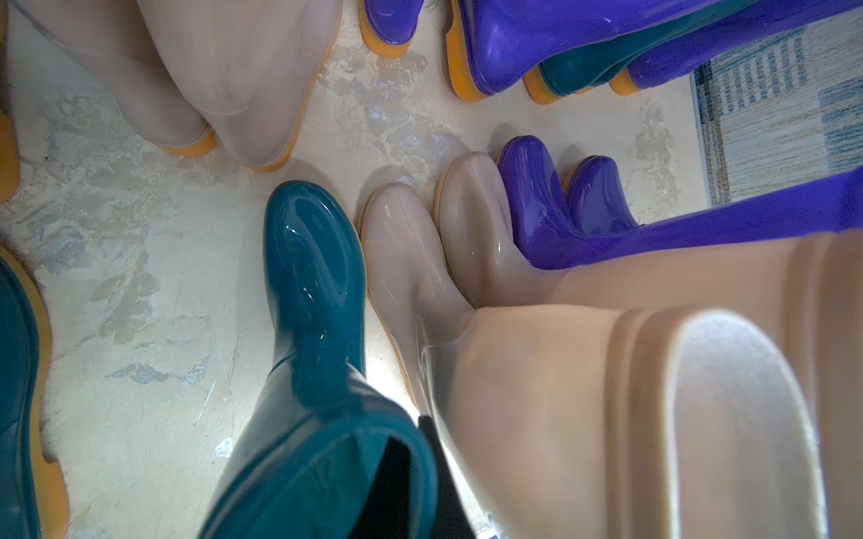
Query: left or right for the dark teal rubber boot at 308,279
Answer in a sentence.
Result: The lateral correction needed for the dark teal rubber boot at 308,279 is to the left.
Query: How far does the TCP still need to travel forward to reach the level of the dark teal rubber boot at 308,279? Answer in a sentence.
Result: The approach-axis offset between the TCP and the dark teal rubber boot at 308,279 is 16.1 cm.
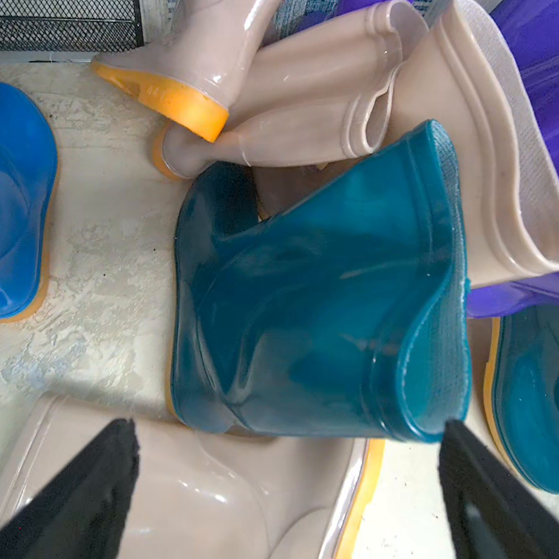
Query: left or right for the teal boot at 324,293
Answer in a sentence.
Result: The lateral correction needed for the teal boot at 324,293 is to the right.
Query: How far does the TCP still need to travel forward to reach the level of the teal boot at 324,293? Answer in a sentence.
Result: The approach-axis offset between the TCP and the teal boot at 324,293 is 11.9 cm.
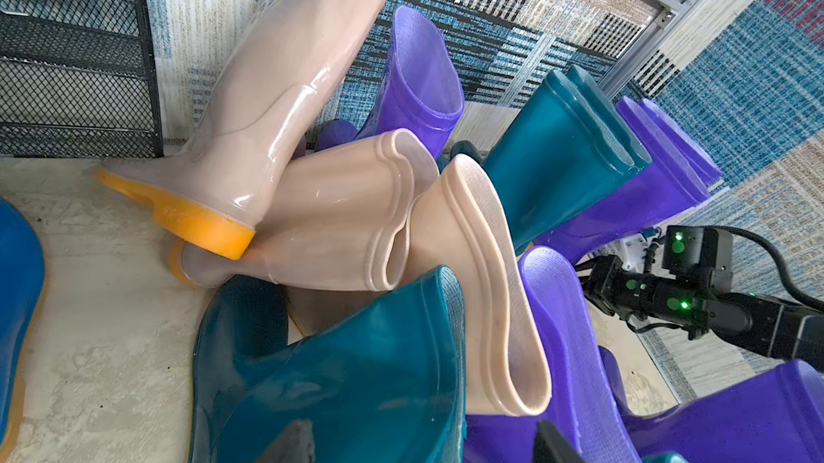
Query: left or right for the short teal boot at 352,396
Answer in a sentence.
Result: The lateral correction needed for the short teal boot at 352,396 is to the left.
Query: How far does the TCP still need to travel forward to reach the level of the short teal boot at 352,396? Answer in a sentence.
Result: The approach-axis offset between the TCP and the short teal boot at 352,396 is 10.1 cm.
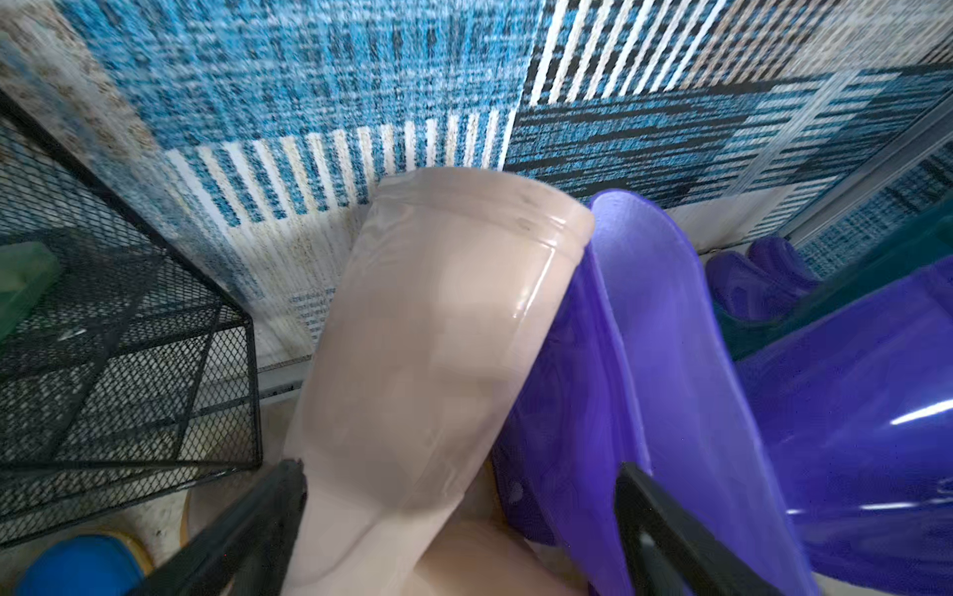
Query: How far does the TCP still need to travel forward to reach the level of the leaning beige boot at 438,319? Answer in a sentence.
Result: The approach-axis offset between the TCP and the leaning beige boot at 438,319 is 4.1 cm.
